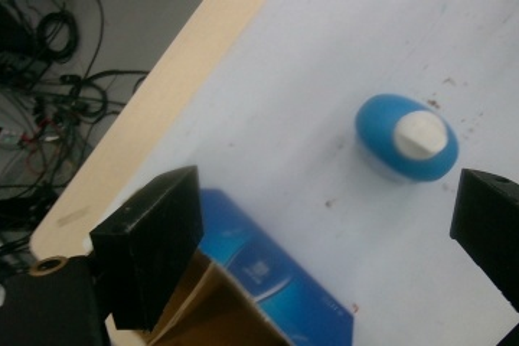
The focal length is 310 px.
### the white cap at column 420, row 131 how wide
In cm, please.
3.2 centimeters.

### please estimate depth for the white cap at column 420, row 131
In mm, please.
199 millimeters.

